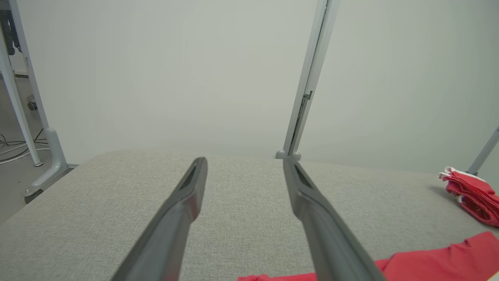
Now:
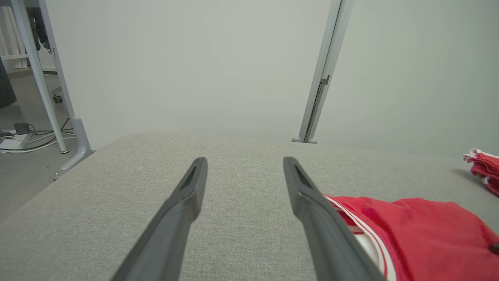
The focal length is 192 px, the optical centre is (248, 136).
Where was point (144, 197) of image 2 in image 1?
[117, 232]
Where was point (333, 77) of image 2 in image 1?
[316, 91]
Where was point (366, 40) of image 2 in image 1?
[347, 57]
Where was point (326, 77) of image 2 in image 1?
[309, 92]
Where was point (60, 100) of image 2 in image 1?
[35, 108]
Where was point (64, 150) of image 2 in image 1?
[38, 162]
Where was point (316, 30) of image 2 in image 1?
[299, 46]
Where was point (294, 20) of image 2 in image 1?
[277, 36]
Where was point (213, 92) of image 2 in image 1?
[197, 105]
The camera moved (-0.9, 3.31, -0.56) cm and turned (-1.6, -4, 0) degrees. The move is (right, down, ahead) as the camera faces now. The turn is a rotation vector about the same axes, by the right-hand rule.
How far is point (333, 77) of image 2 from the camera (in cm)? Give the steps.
Same point in image 1: (316, 91)
Lens distortion: small
With the camera's turn undone = (316, 91) rotated by (1.6, 4, 0) degrees = (332, 84)
Shift in y = 84 - 77 = 7 px, too small to triangulate
Depth by eye ~ 71.0 cm
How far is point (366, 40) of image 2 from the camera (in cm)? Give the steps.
Same point in image 1: (347, 57)
Lens distortion: small
With the camera's turn undone = (347, 57) rotated by (1.6, 4, 0) degrees = (366, 47)
Shift in y = 47 - 40 = 7 px, too small to triangulate
Depth by eye ~ 65.4 cm
